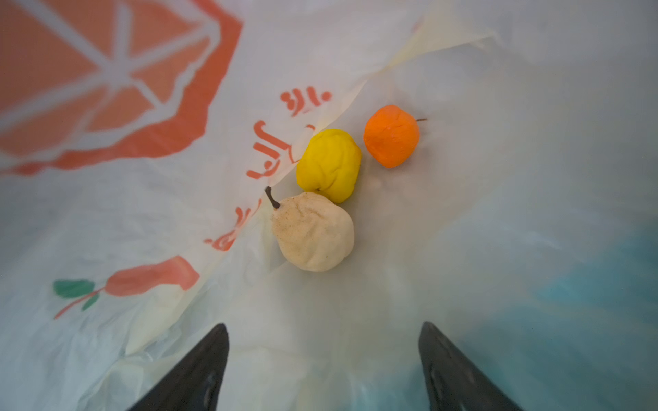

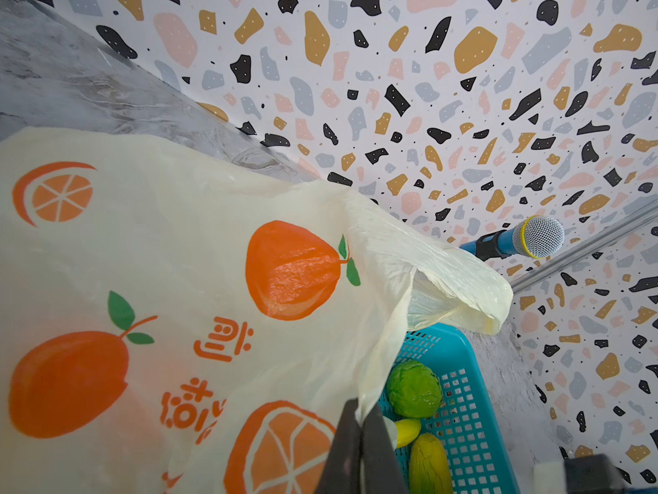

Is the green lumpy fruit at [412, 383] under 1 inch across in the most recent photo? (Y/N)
N

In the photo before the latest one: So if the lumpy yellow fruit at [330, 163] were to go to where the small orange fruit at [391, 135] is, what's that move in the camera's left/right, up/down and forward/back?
right by 2.2 inches, up by 0.9 inches and back by 0.4 inches

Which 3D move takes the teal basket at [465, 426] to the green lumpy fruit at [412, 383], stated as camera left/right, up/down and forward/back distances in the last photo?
left by 2.7 inches, up by 2.0 inches and forward by 0.1 inches

